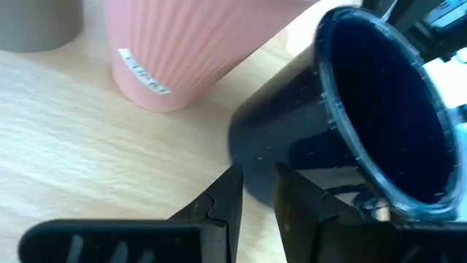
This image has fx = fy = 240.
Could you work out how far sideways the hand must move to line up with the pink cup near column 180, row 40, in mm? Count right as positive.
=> -28
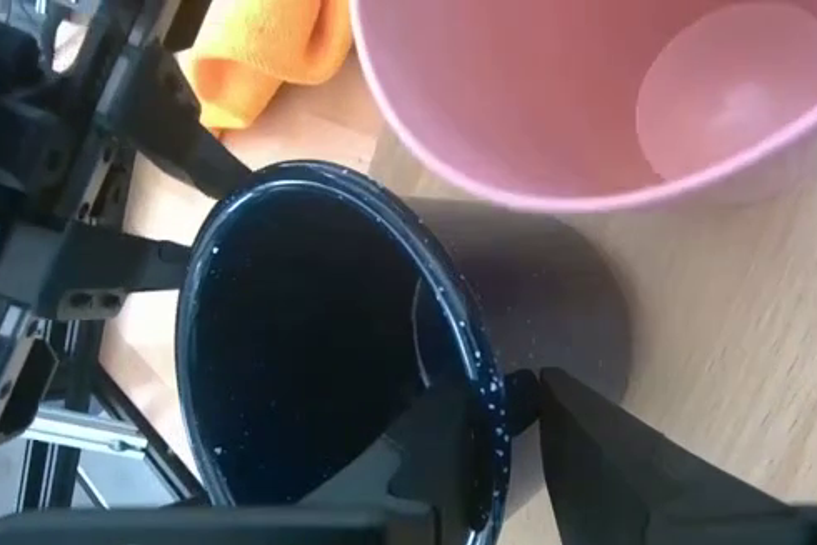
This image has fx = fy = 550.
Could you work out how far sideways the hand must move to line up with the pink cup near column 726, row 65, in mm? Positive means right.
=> 66
